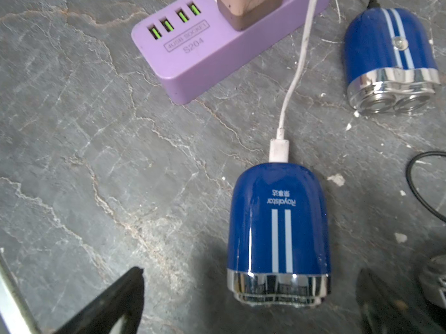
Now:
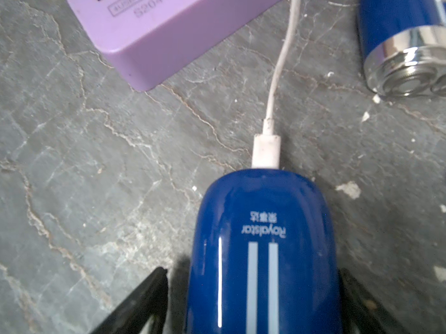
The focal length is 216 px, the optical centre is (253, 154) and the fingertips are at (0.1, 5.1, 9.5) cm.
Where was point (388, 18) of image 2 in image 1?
[364, 59]
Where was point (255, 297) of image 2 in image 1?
[276, 242]
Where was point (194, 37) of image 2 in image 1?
[223, 65]
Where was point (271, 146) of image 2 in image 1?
[283, 147]
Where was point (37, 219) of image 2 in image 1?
[103, 201]
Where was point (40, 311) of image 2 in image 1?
[110, 268]
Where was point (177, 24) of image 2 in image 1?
[214, 58]
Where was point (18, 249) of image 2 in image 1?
[90, 224]
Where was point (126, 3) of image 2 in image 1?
[177, 42]
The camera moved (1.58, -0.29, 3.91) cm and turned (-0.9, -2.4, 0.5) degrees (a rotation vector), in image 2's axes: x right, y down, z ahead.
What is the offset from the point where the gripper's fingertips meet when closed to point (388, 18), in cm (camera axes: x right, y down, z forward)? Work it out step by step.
Match in image 1: (364, 59)
Lens distortion: small
With the camera's turn undone = (364, 59) rotated by (0.9, 2.4, -0.5) degrees = (376, 52)
Shift in y = 52 - 18 = 34 px
Pixels from centre = 52 - 154 = -102 px
Depth = (focal length * move down - pixels from centre * move ahead) / shift = (216 * (-0.29) - (-102) * 3.91) / 34 = (-62.64 - (-398.82)) / 34 = 336.18 / 34 = 9.9 cm
Right of the camera ~ 6.2 cm
Down from the camera ~ -5.8 cm
From the fingertips = (right, down, depth) - fingertips = (6.2, -5.8, 9.9) - (0.1, 5.1, 9.5) = (6.1, -10.9, 0.4) cm
Is that point where the fingertips would close? no
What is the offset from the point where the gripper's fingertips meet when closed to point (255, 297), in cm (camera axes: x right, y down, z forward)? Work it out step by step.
Match in image 1: (276, 242)
Lens distortion: small
With the camera's turn undone = (276, 242) rotated by (0.9, 2.4, -0.5) degrees = (286, 238)
Shift in y = 238 - 297 = -59 px
Pixels from centre = 238 - 154 = 84 px
Depth = (focal length * move down - pixels from centre * move ahead) / shift = (216 * (-0.29) - 84 * 3.91) / (-59) = (-62.64 - 328.44) / (-59) = -391.08 / (-59) = 6.6 cm
Right of the camera ~ 0.0 cm
Down from the camera ~ 4.1 cm
From the fingertips = (right, down, depth) - fingertips = (0.0, 4.1, 6.6) - (0.1, 5.1, 9.5) = (-0.1, -1.0, -2.9) cm
Is that point where the fingertips would close? no
